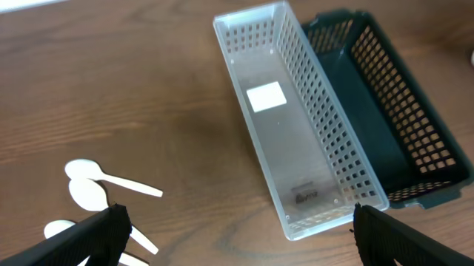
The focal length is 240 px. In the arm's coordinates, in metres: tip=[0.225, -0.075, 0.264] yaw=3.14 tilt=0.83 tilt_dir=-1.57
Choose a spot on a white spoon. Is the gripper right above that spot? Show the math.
White spoon: pixel (58, 225)
Going straight down, the gripper lands at: (238, 224)
Error right in the picture ≈ -0.266 m
Error up in the picture ≈ -0.004 m
Picture right, in the arm's axes = (cos(yaw), sin(yaw)) = (cos(3.14), sin(3.14)) = (-1.000, 0.002)
Picture up, in the arm's axes = (-sin(yaw), cos(yaw)) = (-0.002, -1.000)
Move = error right × picture right + error up × picture up = -0.266 × (-1.000, 0.002) + (-0.004) × (-0.002, -1.000) = (0.266, 0.003) m
Goal = tip + move = (0.225, -0.075) + (0.266, 0.003) = (0.491, -0.072) m
Length of the move = √(0.266² + 0.003²) = 0.266 m
Lined up (within 0.02 m)? 0.266 ≥ 0.02, so no
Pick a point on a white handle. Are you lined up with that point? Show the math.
White handle: pixel (129, 184)
Going straight down, the gripper lands at: (238, 224)
Error right in the picture ≈ -0.169 m
Error up in the picture ≈ 0.057 m
Picture right, in the arm's axes = (cos(yaw), sin(yaw)) = (cos(3.14), sin(3.14)) = (-1.000, 0.002)
Picture up, in the arm's axes = (-sin(yaw), cos(yaw)) = (-0.002, -1.000)
Move = error right × picture right + error up × picture up = -0.169 × (-1.000, 0.002) + 0.057 × (-0.002, -1.000) = (0.169, -0.057) m
Goal = tip + move = (0.225, -0.075) + (0.169, -0.057) = (0.394, -0.132) m
Length of the move = √(0.169² + (-0.057)²) = 0.178 m
Lined up (within 0.02 m)? 0.178 ≥ 0.02, so no
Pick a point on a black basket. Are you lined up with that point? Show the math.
Black basket: pixel (422, 166)
Going straight down, the gripper lands at: (238, 224)
Error right in the picture ≈ 0.272 m
Error up in the picture ≈ 0.079 m
Picture right, in the arm's axes = (cos(yaw), sin(yaw)) = (cos(3.14), sin(3.14)) = (-1.000, 0.002)
Picture up, in the arm's axes = (-sin(yaw), cos(yaw)) = (-0.002, -1.000)
Move = error right × picture right + error up × picture up = 0.272 × (-1.000, 0.002) + 0.079 × (-0.002, -1.000) = (-0.272, -0.078) m
Goal = tip + move = (0.225, -0.075) + (-0.272, -0.078) = (-0.047, -0.153) m
Length of the move = √((-0.272)² + (-0.078)²) = 0.283 m
Lined up (within 0.02 m)? 0.283 ≥ 0.02, so no
